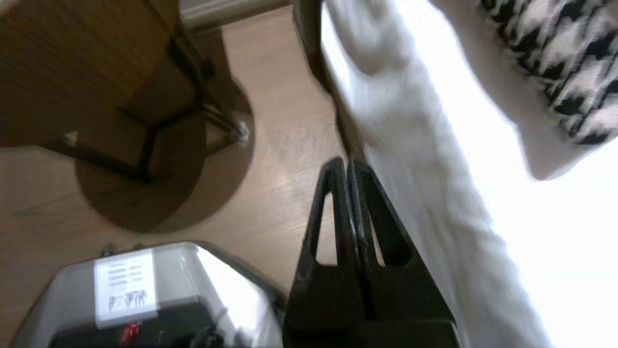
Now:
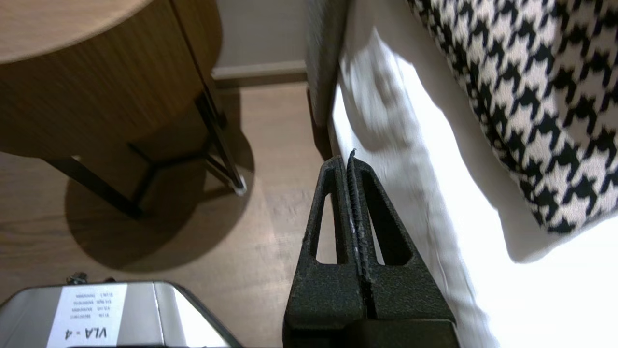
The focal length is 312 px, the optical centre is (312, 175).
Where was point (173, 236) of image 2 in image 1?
[188, 194]
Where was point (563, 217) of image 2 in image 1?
[593, 127]
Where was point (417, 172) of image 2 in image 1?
[418, 94]
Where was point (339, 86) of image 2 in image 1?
[324, 6]
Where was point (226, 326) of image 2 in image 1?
[256, 268]
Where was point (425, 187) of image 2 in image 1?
[428, 110]
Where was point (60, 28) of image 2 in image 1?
out of view
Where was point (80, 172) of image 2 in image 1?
[80, 149]
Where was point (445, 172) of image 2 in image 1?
[450, 90]
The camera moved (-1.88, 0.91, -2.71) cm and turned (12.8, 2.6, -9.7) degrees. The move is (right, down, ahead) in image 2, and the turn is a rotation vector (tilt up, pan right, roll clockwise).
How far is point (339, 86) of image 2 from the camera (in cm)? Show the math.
Same point in image 1: (324, 6)
Lens distortion: small
Corrected for the turn = (324, 6) rotated by (-12.8, -2.6, 9.7) degrees = (330, 90)
Disparity in x = 330 − 339 = -9 px, too small to triangulate
Depth ≈ 56.3 cm
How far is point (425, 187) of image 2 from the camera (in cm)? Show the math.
Same point in image 1: (428, 110)
Lens distortion: small
Corrected for the turn = (428, 110) rotated by (-12.8, -2.6, 9.7) degrees = (414, 199)
Disparity in y = 199 − 187 = 12 px
Pixels from centre = 199 − 175 = 24 px
Depth = (focal length × move down − pixels from centre × move ahead) ÷ disparity = (312 × 0.91 − 24 × (-2.71)) ÷ 12 = (283.92 − (-65.04)) ÷ 12 = 348.96 ÷ 12 = 29.1 cm
